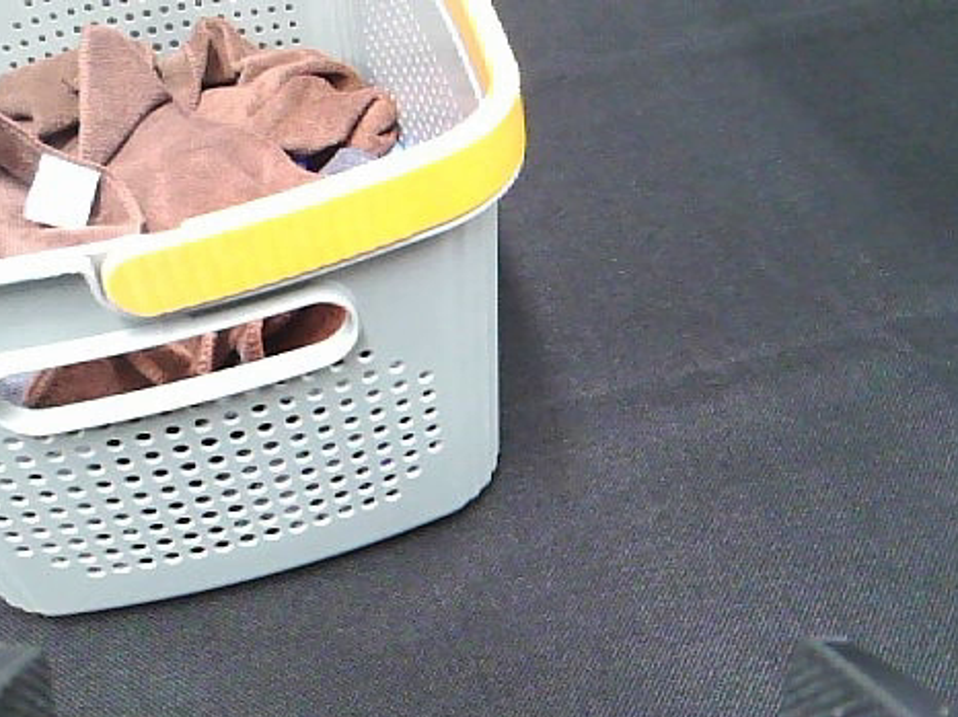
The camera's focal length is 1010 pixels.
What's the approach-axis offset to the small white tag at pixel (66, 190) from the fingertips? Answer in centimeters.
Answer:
38.9
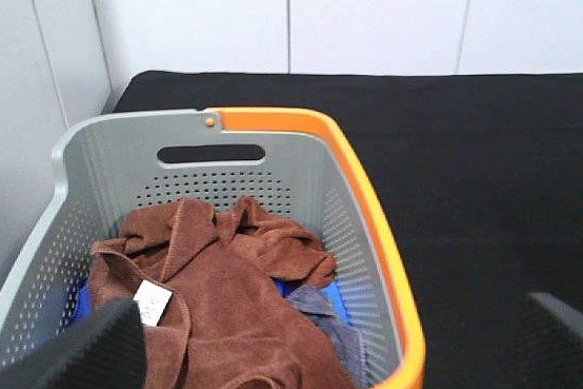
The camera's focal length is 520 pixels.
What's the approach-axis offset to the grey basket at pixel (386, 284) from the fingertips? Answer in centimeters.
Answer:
20.8
